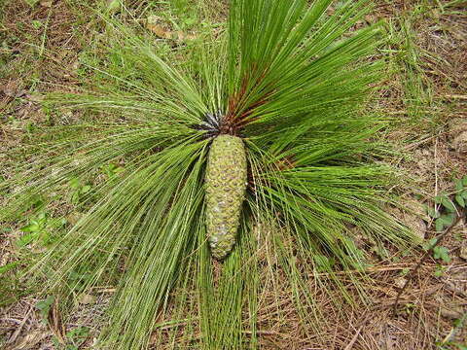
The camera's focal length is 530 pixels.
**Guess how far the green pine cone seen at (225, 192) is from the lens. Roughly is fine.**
0.77m

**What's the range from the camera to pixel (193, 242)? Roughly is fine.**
0.83m

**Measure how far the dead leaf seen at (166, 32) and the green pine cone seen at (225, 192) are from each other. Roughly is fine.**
0.43m

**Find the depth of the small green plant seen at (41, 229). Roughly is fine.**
0.90m

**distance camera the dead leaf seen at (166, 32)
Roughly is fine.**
1.05m

